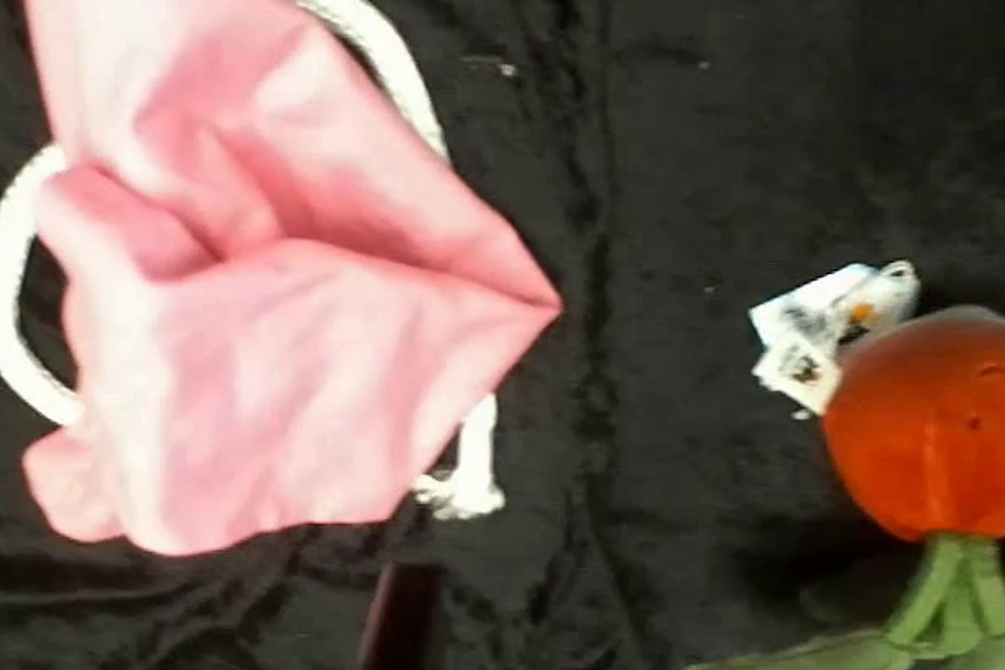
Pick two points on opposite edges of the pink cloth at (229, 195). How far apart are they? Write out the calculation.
Actual size ≈ 13.5 cm
Edges: (39, 198), (469, 192)
Apparent size = √((469 − 39)² + (198 − 192)²) = 430 px
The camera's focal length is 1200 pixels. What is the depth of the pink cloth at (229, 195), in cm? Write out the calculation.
Depth = focal length × actual size / apparent size = 1200 × 13.5 / 430 = 37.7 cm
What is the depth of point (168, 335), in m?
0.360
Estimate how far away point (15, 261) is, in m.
0.454
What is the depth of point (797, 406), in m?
0.442
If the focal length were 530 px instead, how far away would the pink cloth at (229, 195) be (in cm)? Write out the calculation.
Depth = focal length × actual size / apparent size = 530 × 13.5 / 430 = 16.6 cm
